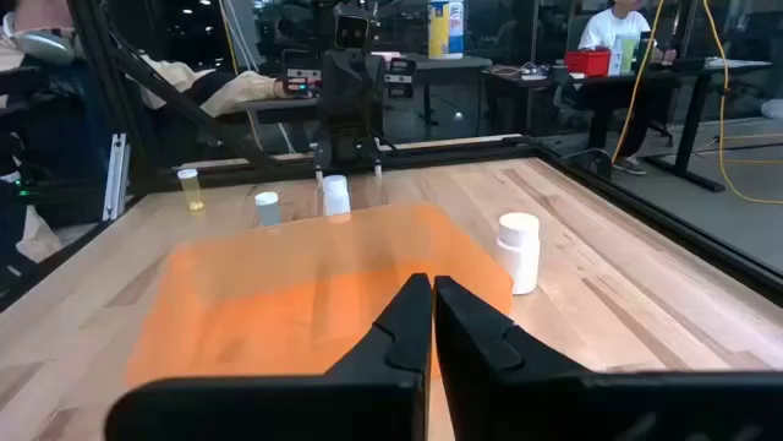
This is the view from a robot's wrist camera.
| forward distance from the jaw tips along the gripper's axis to the bottle @ (520, 226) | 23.6 cm. |
| side shift to align with the bottle @ (520, 226) | Right by 9.7 cm. |
